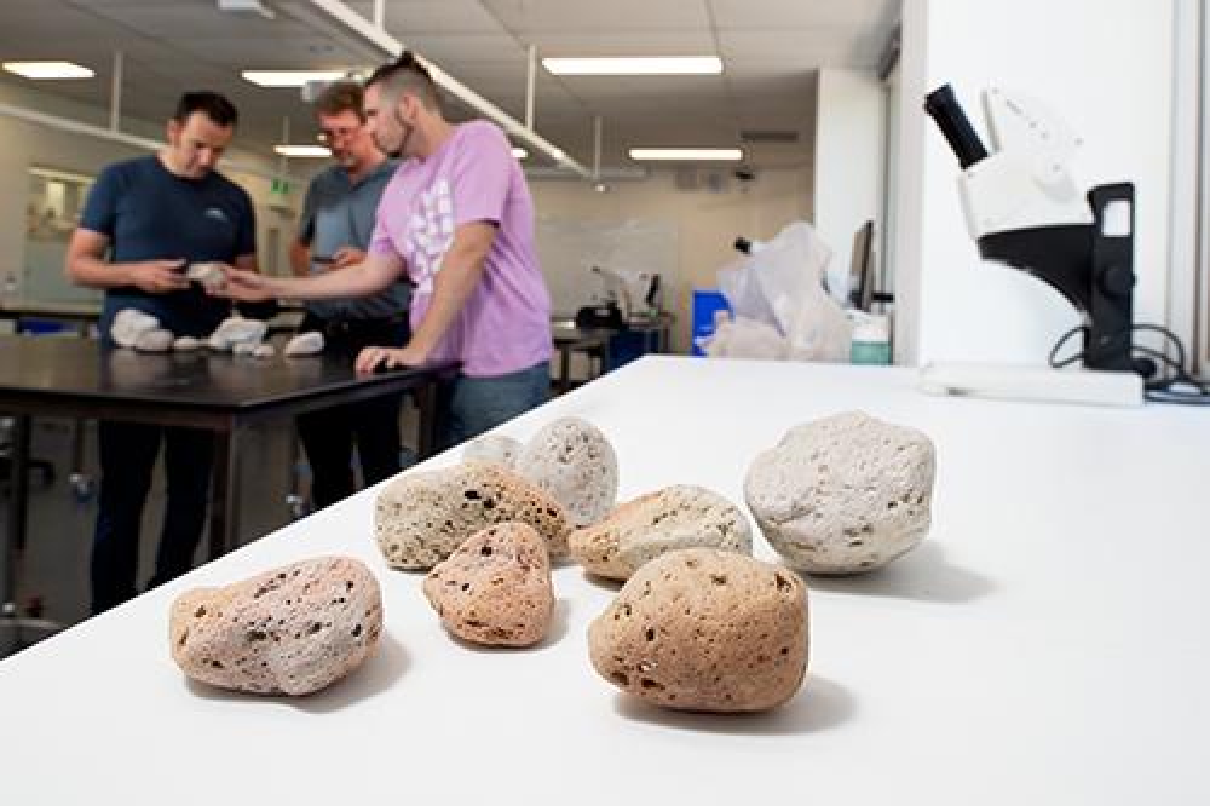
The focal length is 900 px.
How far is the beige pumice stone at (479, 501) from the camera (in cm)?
49.0
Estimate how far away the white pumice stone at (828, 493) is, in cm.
47.0
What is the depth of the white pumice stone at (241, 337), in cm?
238.9
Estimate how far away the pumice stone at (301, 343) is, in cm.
239.3
